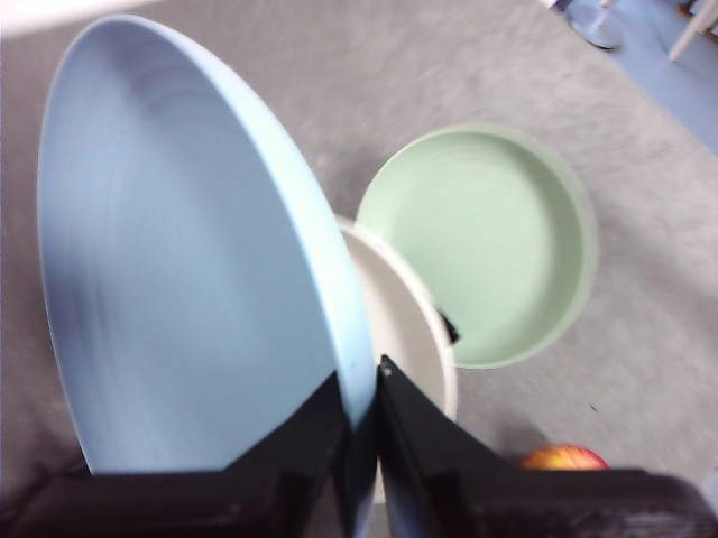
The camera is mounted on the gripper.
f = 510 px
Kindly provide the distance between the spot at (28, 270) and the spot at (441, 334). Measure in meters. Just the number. 0.338
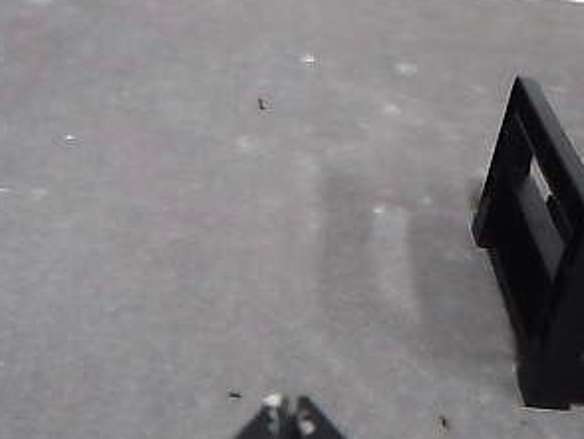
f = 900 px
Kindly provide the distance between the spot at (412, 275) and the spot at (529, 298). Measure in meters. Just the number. 0.055
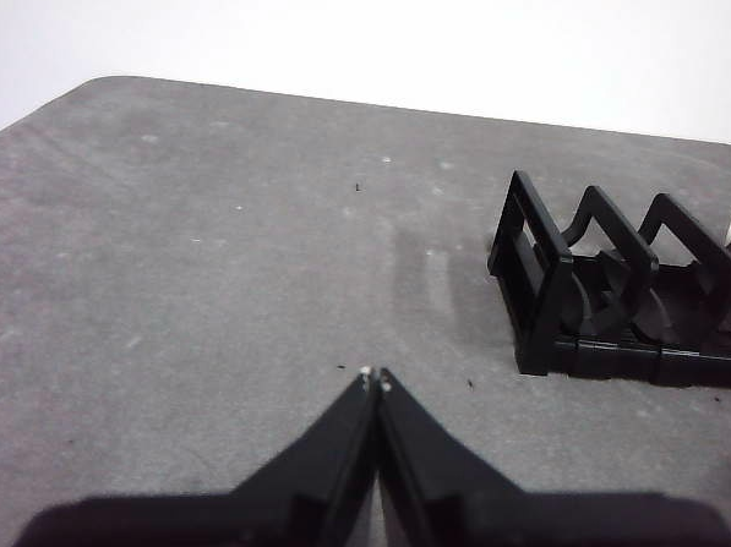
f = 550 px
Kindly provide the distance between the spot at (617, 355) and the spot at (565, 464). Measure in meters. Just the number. 0.081
